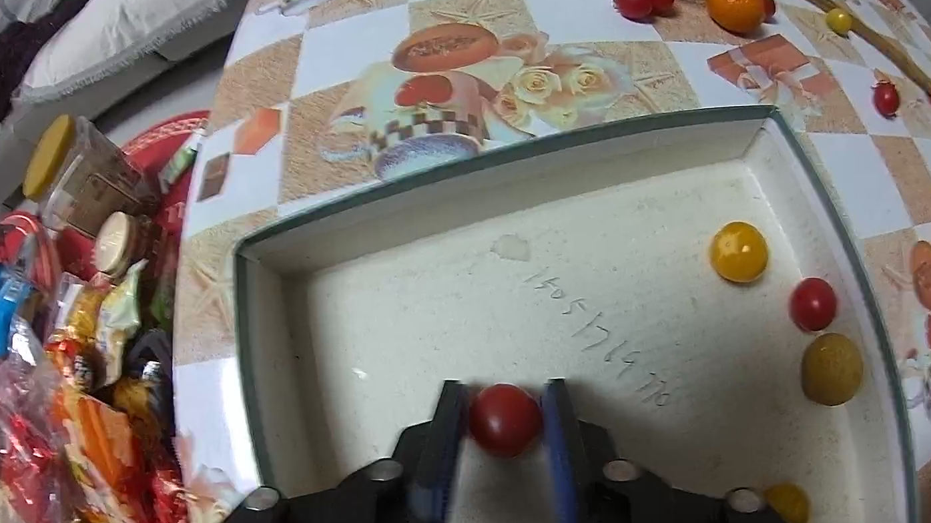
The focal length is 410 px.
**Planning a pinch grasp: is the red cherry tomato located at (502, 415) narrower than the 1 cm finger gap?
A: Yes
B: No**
B

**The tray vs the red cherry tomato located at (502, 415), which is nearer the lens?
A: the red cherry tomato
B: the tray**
A

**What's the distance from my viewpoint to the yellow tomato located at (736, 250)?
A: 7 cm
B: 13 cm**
B

